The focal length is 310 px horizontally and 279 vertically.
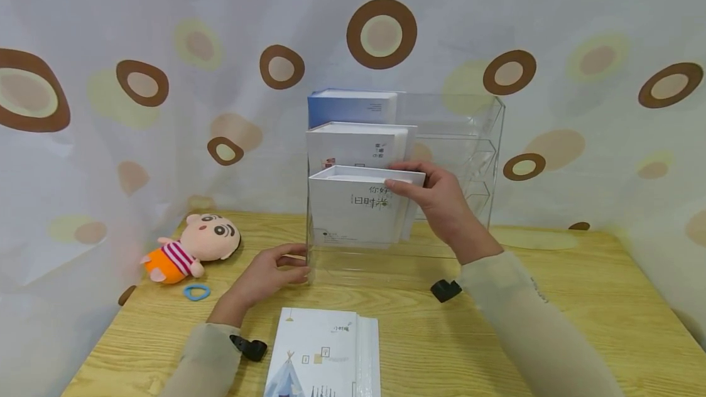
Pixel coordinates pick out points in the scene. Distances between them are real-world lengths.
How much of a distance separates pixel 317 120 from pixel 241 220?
0.38m

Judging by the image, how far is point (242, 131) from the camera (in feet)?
1.92

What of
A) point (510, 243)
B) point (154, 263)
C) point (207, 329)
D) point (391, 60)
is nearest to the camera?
point (207, 329)

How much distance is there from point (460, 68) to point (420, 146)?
0.540 ft

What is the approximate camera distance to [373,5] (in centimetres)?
43.4

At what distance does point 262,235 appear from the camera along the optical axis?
2.278ft

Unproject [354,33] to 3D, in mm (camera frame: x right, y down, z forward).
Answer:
(2, -266, 458)

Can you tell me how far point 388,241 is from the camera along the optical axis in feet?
1.88

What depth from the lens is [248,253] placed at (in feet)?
2.16

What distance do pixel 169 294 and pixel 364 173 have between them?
44.9cm

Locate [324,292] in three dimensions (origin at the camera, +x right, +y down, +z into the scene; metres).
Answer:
(-0.055, 0.198, 0.587)

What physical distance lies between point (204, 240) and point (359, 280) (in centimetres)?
31.1

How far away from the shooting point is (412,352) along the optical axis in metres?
0.50

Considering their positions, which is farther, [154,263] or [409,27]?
[154,263]

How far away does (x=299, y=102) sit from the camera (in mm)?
540

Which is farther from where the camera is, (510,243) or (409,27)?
(510,243)

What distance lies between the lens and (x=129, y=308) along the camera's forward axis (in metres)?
0.55

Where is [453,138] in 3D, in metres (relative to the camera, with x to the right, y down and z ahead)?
(0.182, -0.120, 0.572)

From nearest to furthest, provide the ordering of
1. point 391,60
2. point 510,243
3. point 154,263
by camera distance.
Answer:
point 391,60, point 154,263, point 510,243

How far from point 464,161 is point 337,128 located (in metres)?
0.27

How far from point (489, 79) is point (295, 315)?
0.53 m

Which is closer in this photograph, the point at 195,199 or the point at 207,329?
the point at 207,329

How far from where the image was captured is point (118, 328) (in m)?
0.52
